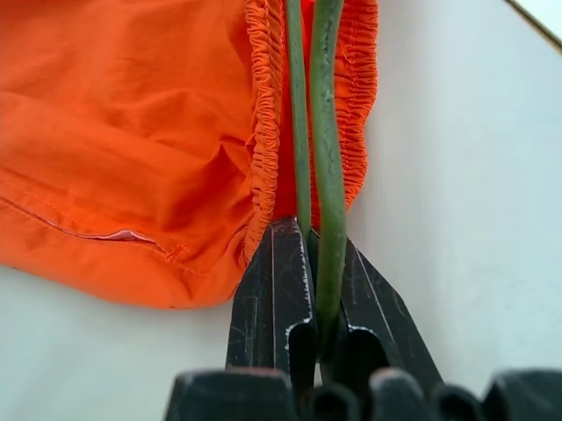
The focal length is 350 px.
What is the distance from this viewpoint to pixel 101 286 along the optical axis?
117 mm

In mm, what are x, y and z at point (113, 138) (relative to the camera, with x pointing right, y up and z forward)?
(-62, 28, 132)

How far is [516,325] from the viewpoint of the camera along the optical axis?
10.9cm

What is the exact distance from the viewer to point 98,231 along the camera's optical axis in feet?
0.411

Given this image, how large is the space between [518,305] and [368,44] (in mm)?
98

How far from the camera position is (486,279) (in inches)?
4.53

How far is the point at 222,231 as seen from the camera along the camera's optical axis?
119mm

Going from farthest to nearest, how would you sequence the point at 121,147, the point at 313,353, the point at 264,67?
1. the point at 121,147
2. the point at 264,67
3. the point at 313,353

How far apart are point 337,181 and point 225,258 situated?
0.191 feet

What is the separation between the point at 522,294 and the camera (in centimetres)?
11.3

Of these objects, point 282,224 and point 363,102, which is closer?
point 282,224

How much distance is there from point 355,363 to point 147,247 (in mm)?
84

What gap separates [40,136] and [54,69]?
0.120ft

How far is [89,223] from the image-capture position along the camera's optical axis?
0.127 metres

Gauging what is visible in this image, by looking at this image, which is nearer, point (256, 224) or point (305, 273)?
point (305, 273)

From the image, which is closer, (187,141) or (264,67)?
(264,67)

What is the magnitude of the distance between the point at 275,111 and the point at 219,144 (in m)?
0.040

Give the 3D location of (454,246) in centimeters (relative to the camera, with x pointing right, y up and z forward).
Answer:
(6.2, -1.3, 12.0)

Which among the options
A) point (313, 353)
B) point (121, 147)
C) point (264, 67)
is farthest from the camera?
point (121, 147)

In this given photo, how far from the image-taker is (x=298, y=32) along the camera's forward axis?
0.285ft

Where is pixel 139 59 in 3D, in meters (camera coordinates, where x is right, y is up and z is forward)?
(-0.058, 0.064, 0.146)

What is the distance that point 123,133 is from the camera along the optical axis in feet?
0.440
